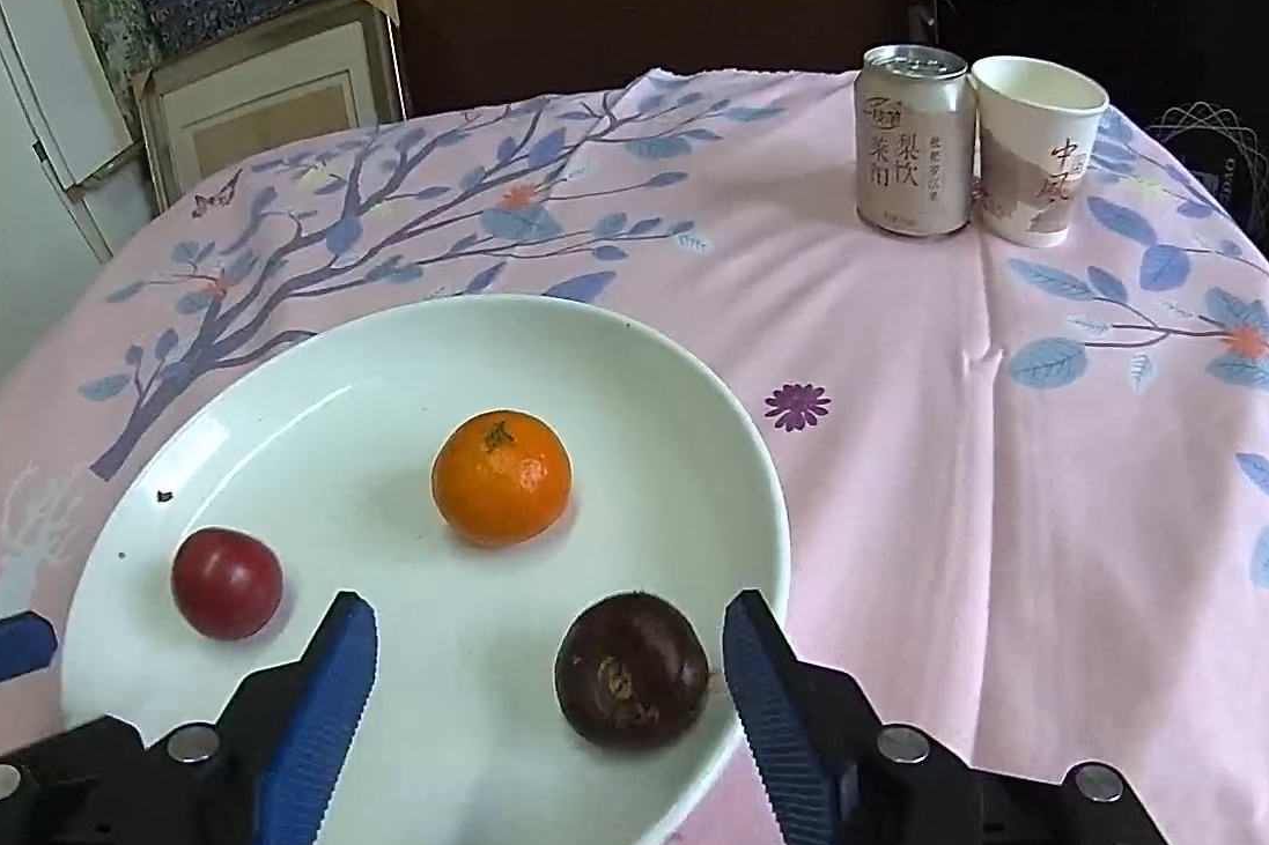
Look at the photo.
Prompt: The arm sets a ruler down so it separates the orange at pixel (500, 468) from the paper cup. Which side of the ruler is the paper cup on in the image, left or right?
1) left
2) right
Response: 2

Prompt: For someone standing behind the camera and facing the same way, is the dark purple-brown fruit at pixel (628, 667) to their left or right of the paper cup?
1) left
2) right
Response: 1

